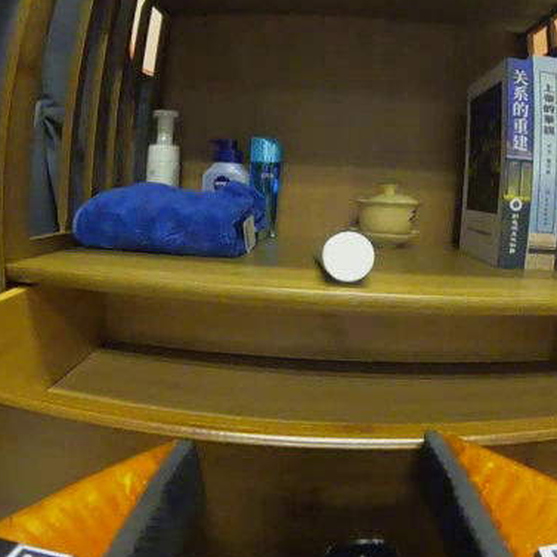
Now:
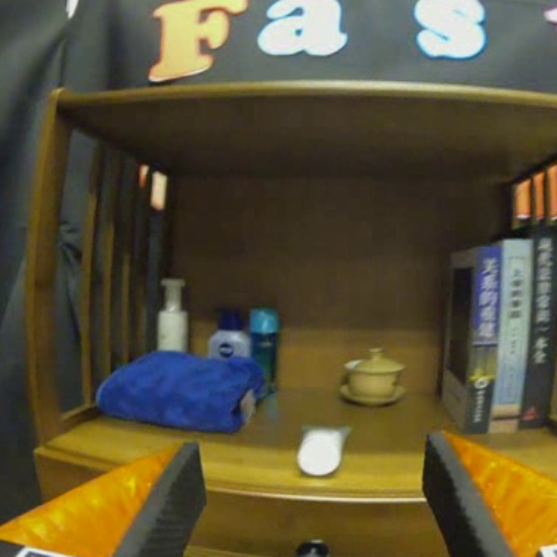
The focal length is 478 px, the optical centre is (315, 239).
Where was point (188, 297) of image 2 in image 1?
[181, 133]
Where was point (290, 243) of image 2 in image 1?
[293, 80]
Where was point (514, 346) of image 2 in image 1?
[550, 165]
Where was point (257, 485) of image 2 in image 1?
[269, 297]
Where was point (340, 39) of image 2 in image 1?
out of view
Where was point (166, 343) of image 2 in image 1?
[155, 177]
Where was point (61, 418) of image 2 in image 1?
[29, 239]
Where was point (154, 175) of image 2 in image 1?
[151, 10]
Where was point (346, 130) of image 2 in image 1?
out of view
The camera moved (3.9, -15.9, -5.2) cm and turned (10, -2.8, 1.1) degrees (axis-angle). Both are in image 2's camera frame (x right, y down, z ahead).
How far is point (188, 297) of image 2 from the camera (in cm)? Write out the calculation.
Same point in image 1: (181, 133)
Lens distortion: too large to triangulate
Depth ~ 78.1 cm
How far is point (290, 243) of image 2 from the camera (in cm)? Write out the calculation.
Same point in image 1: (293, 80)
Lens distortion: too large to triangulate
Depth ~ 77.5 cm
